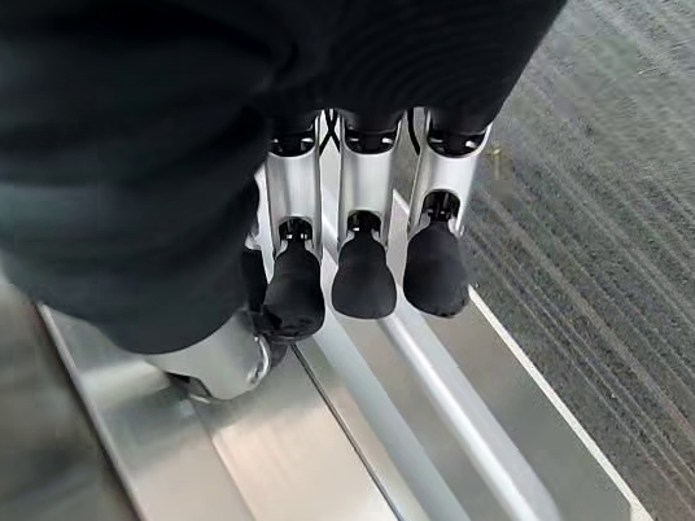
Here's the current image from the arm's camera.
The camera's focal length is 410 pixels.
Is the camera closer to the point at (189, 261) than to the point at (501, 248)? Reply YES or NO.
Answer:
YES
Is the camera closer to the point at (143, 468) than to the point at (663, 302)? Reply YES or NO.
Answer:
YES
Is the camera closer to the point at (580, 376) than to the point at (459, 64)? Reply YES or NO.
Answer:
NO
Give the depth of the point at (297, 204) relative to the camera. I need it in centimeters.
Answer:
Around 13.1 cm.
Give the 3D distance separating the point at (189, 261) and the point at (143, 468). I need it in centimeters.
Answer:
Looks like 10.9 cm.
